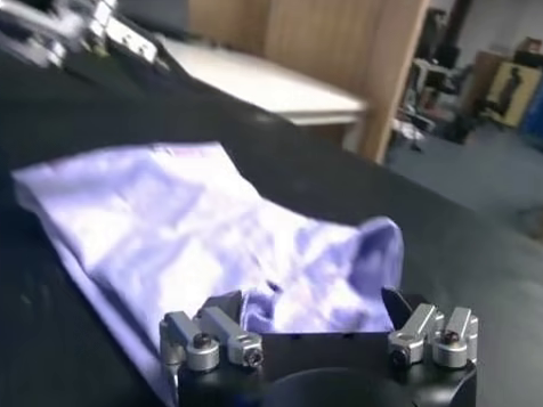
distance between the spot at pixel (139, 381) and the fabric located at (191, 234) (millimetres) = 105
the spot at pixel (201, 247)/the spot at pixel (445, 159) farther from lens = spot at pixel (445, 159)
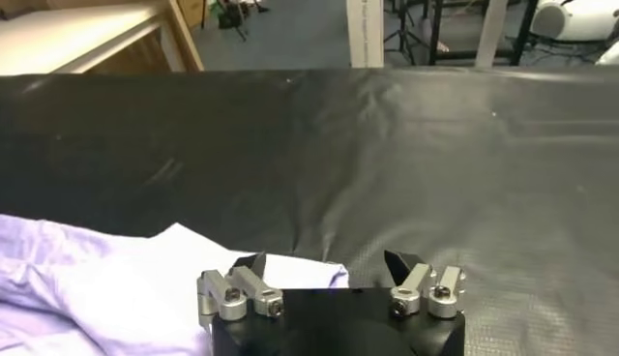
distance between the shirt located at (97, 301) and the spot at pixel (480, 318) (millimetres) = 267
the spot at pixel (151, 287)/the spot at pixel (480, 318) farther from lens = spot at pixel (151, 287)
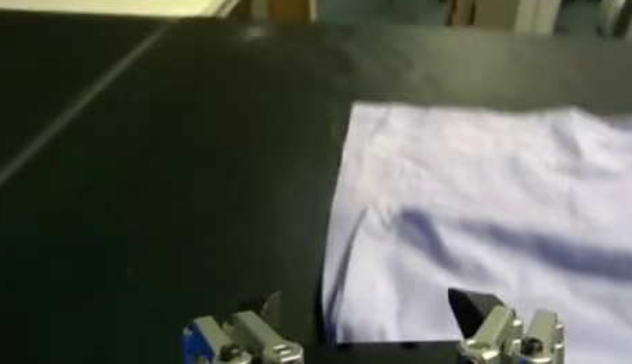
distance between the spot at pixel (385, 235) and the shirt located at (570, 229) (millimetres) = 131
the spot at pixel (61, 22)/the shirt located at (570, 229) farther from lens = spot at pixel (61, 22)
